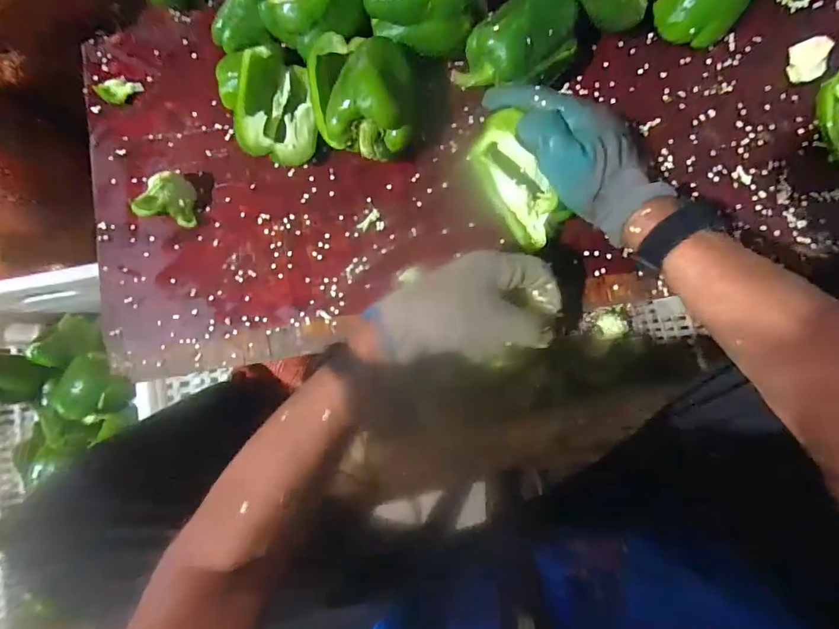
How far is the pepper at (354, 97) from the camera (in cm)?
38.5
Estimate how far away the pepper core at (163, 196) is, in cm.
40.9
